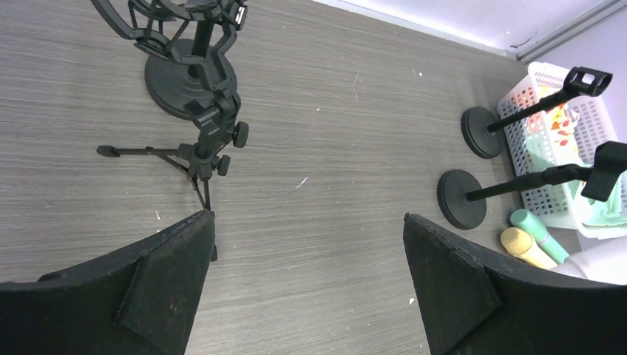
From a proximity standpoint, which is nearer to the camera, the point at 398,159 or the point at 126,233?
the point at 126,233

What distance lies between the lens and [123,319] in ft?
0.258

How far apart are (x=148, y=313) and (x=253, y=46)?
0.451m

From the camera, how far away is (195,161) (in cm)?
30.8

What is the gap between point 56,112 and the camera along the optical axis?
0.340 m

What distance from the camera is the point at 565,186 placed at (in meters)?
0.550

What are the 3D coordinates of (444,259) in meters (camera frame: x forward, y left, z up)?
(0.103, -0.042, -0.026)

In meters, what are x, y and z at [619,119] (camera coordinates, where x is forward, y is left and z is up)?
(0.691, -0.670, 0.131)

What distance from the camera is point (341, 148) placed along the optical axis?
0.494 m

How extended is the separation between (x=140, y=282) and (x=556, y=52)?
1032mm

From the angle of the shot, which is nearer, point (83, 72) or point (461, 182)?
point (83, 72)

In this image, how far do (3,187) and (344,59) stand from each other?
0.479 m

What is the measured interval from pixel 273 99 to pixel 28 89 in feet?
0.906

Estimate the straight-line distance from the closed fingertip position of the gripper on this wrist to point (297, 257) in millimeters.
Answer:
279

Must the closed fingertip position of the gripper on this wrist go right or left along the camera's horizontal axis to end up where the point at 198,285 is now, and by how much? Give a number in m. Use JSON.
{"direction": "left", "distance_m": 0.044}

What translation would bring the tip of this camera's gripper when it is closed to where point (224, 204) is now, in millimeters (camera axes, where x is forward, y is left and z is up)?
(243, 107, -13)

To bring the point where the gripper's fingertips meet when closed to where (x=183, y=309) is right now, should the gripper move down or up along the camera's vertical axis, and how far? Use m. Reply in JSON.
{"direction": "down", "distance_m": 0.029}

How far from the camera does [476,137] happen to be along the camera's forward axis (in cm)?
62.3

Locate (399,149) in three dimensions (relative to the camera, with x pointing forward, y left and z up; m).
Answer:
(0.546, -0.148, 0.052)

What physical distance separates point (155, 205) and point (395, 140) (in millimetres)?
382

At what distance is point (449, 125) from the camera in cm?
62.2

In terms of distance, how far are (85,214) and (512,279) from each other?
0.381 metres

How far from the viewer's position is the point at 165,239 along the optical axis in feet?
0.344

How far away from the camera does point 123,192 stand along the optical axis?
34.8 centimetres

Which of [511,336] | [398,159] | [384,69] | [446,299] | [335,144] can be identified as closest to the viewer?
[511,336]

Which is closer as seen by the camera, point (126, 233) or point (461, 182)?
point (126, 233)

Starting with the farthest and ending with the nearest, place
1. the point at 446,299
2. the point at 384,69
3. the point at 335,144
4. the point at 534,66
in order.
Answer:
1. the point at 534,66
2. the point at 384,69
3. the point at 335,144
4. the point at 446,299
